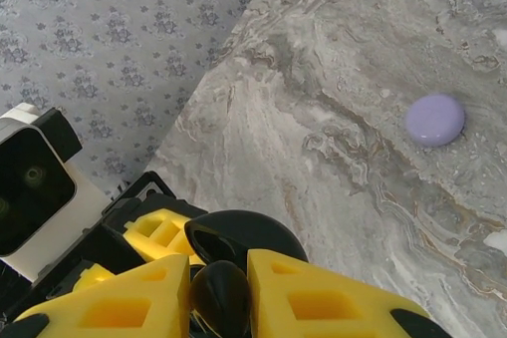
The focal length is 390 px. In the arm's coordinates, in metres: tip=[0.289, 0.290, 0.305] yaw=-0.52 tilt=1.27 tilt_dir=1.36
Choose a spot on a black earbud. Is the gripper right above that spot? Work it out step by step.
Black earbud: pixel (220, 291)
Where the gripper would land: (218, 269)
Gap right in the picture ≈ 0.007 m
Gap up in the picture ≈ -0.008 m
Picture right, in the arm's axes = (cos(yaw), sin(yaw)) = (cos(-0.52), sin(-0.52)) = (0.868, -0.497)
Picture up, in the arm's axes = (-sin(yaw), cos(yaw)) = (0.497, 0.868)
Move = gap right · picture right + gap up · picture up = 0.007 · (0.868, -0.497) + (-0.008) · (0.497, 0.868) = (0.002, -0.010) m
New position = tip + move = (0.289, 0.290) + (0.002, -0.010) = (0.291, 0.280) m
Length of the move = √(0.002² + (-0.010)²) = 0.010 m
Lined up (within 0.02 m)? 0.010 < 0.02, so yes
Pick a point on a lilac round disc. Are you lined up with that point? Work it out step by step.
Lilac round disc: pixel (435, 119)
Where the gripper would land: (218, 269)
Gap right in the picture ≈ 0.018 m
Gap up in the picture ≈ 0.189 m
Picture right, in the arm's axes = (cos(yaw), sin(yaw)) = (cos(-0.52), sin(-0.52)) = (0.868, -0.497)
Picture up, in the arm's axes = (-sin(yaw), cos(yaw)) = (0.497, 0.868)
Move = gap right · picture right + gap up · picture up = 0.018 · (0.868, -0.497) + 0.189 · (0.497, 0.868) = (0.110, 0.155) m
New position = tip + move = (0.289, 0.290) + (0.110, 0.155) = (0.399, 0.445) m
Length of the move = √(0.110² + 0.155²) = 0.190 m
Lined up (within 0.02 m)? 0.190 ≥ 0.02, so no
